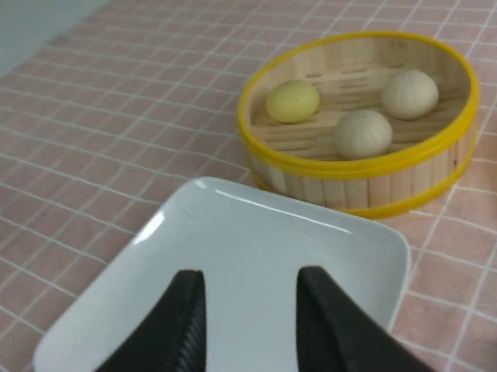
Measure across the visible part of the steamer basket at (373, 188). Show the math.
Real size ≈ 21.0 cm
Opposite edges: (238, 124), (474, 124)
Size in pixels = 474 - 238 = 236 px
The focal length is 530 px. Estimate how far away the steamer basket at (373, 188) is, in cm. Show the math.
Distance = focal length * real size / size in pixels = 530 * 21.0 / 236 = 47.2 cm
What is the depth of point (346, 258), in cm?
43.8
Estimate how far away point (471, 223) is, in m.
0.443
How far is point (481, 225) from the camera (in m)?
0.439
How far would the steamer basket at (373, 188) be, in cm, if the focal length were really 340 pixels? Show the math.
Distance = focal length * real size / size in pixels = 340 * 21.0 / 236 = 30.3 cm
